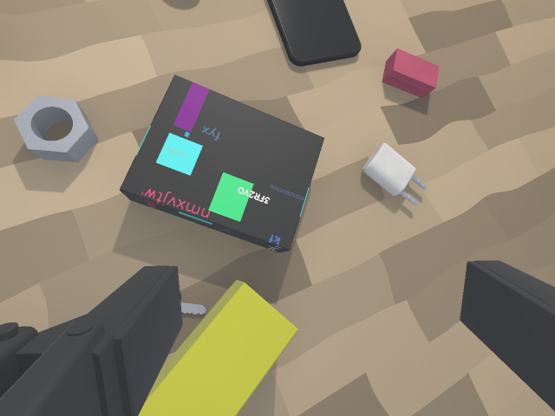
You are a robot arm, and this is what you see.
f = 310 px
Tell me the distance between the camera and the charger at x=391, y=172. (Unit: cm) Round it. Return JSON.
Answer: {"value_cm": 26}
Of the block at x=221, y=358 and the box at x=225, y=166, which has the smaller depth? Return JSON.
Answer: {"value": "block"}
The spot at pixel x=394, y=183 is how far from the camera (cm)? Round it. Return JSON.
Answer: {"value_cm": 26}
